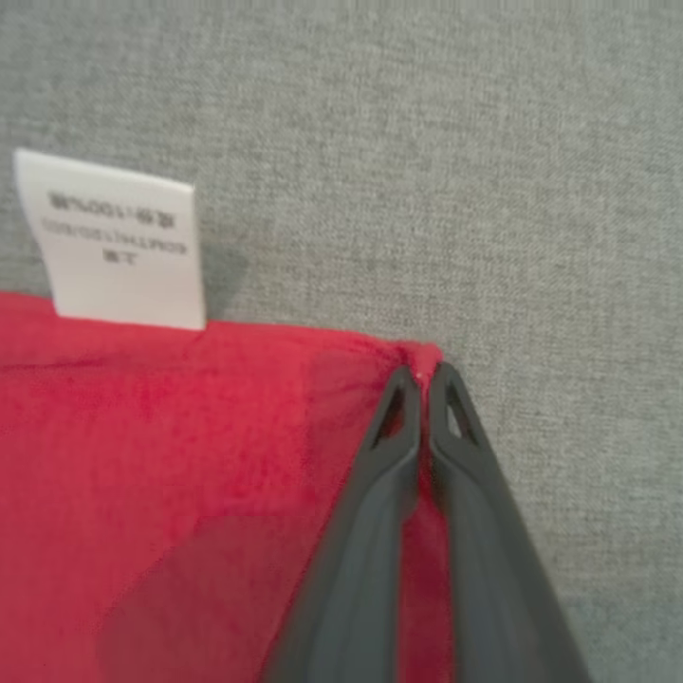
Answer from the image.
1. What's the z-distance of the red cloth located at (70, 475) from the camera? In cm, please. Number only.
8.7
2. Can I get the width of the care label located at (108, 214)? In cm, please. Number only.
2.5
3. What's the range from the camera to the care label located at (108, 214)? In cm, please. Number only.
7.0
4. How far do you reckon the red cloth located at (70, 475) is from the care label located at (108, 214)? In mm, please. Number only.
51
